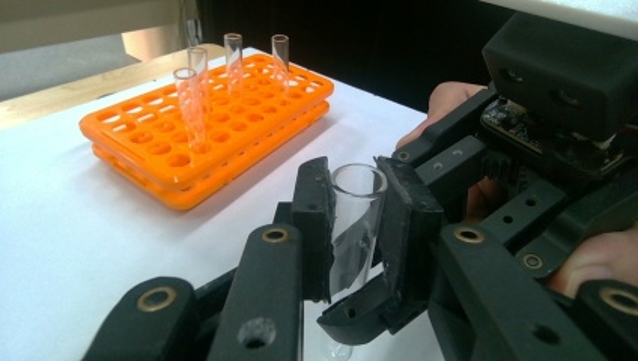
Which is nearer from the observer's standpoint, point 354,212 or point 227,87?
point 354,212

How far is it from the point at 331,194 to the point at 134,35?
7.464 ft

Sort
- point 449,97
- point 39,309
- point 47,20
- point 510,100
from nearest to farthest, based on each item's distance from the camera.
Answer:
point 510,100 → point 449,97 → point 39,309 → point 47,20

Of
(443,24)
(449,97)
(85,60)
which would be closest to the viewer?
(449,97)

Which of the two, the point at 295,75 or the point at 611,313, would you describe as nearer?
the point at 611,313

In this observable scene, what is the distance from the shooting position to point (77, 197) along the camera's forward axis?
275 mm

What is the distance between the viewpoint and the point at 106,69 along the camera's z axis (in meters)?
1.831

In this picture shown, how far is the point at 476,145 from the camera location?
0.428ft

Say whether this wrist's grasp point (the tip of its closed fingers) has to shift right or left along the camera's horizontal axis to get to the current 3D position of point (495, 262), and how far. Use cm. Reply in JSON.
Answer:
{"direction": "right", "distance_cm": 2.4}

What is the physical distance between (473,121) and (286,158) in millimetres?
236

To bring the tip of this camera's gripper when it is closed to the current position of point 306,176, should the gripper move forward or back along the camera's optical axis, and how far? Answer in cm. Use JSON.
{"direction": "back", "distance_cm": 1.7}

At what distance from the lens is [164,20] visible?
1613mm

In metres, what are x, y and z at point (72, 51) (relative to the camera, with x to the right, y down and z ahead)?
(-1.489, -0.781, 1.963)

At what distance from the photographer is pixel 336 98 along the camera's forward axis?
0.469 meters

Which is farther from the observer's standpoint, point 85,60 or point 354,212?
point 85,60

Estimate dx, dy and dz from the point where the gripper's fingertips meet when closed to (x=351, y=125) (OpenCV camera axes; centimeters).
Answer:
(3.2, -7.2, 30.7)

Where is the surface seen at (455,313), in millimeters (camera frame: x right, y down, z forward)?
(30, 29, 72)

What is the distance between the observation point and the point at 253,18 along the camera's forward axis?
1.319m

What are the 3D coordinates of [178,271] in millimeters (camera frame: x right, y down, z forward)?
(-102, 66, 237)

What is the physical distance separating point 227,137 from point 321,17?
1.011 m

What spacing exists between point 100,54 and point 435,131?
2417mm

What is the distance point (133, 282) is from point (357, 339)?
185 mm

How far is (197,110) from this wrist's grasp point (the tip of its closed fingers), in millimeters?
170

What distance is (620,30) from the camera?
7.8 cm

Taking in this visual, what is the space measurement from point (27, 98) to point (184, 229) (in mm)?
327

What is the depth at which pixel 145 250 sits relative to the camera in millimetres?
246

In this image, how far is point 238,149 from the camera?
28.6cm
